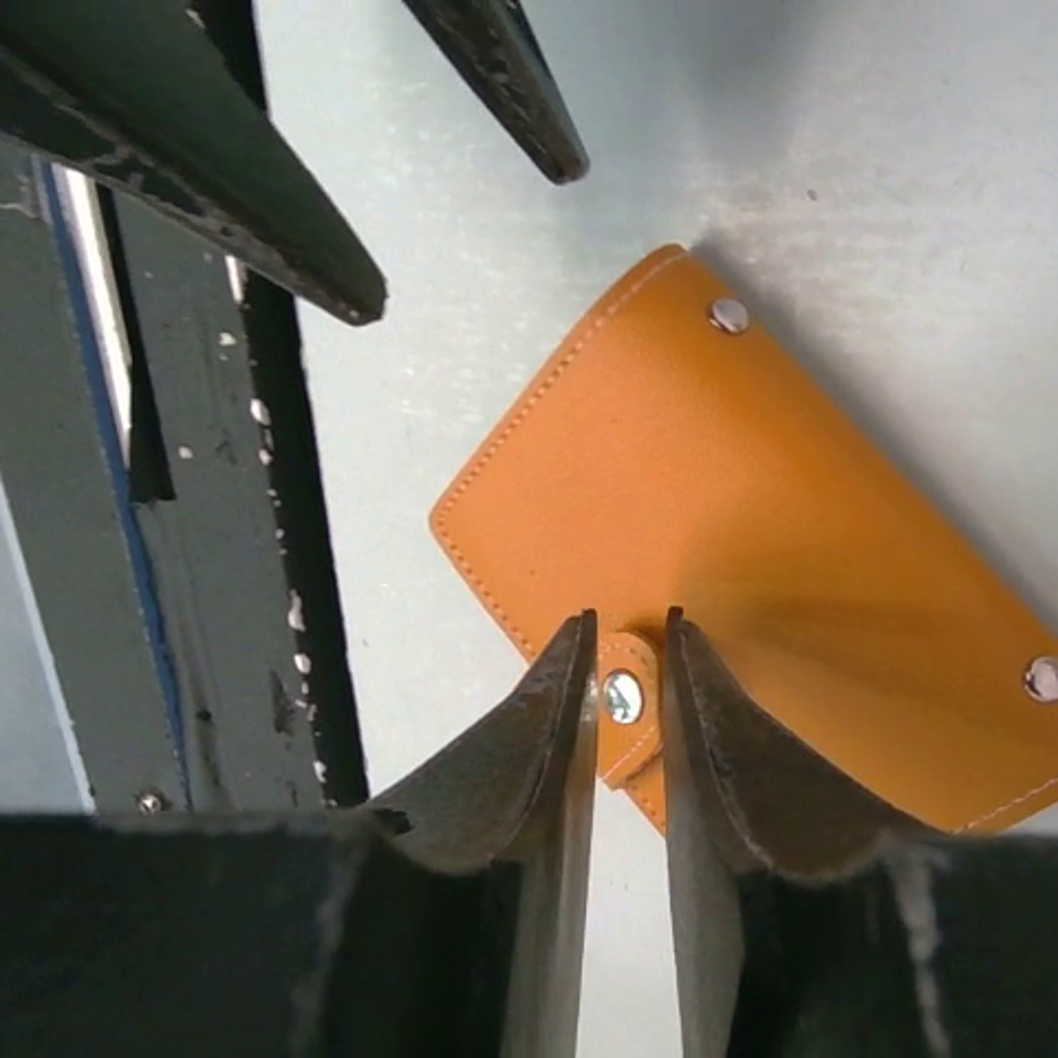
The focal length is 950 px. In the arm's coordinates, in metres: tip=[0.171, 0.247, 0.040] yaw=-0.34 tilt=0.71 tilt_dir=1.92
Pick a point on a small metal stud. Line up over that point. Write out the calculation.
Small metal stud: pixel (724, 314)
Spot straight below the gripper: (668, 603)
Error right in the picture ~ 0.005 m
Error up in the picture ~ 0.048 m
Picture right, in the arm's axes = (cos(yaw), sin(yaw)) = (cos(-0.34), sin(-0.34)) = (0.943, -0.333)
Picture up, in the arm's axes = (-sin(yaw), cos(yaw)) = (0.333, 0.943)
Move = error right * picture right + error up * picture up = 0.005 * (0.943, -0.333) + 0.048 * (0.333, 0.943) = (0.021, 0.044) m
Target = tip + move = (0.171, 0.247) + (0.021, 0.044) = (0.192, 0.291) m
Length of the move = sqrt(0.021**2 + 0.044**2) = 0.049 m
Lined up before the move (within 0.02 m)? 0.049 >= 0.02, so no
